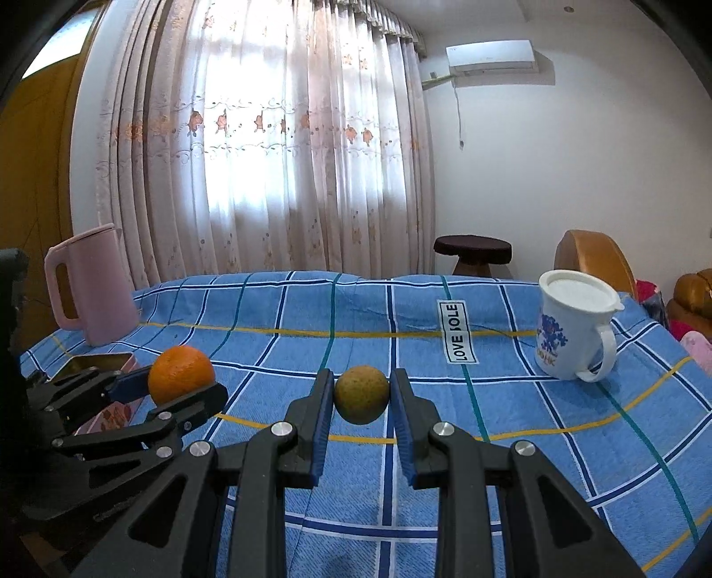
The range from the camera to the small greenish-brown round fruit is 11.1cm.
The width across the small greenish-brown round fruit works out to 2.4cm.
